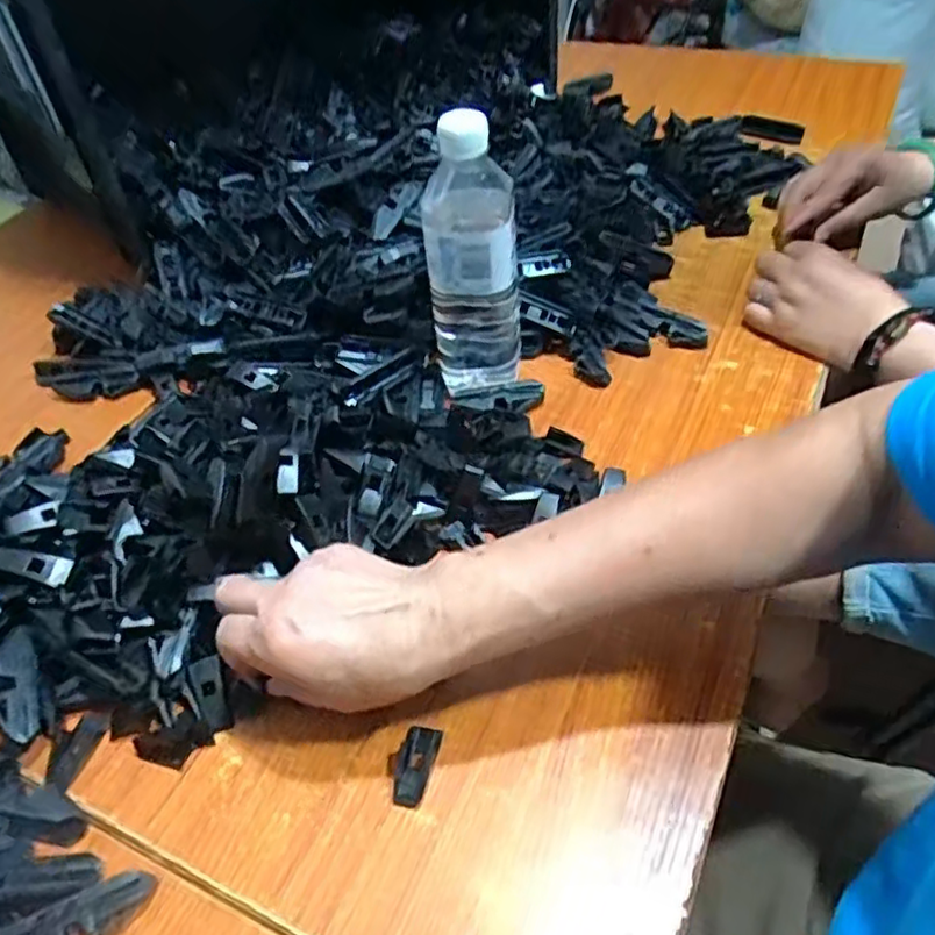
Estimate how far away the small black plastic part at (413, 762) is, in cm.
40.7
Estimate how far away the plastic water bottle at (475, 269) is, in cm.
55.2
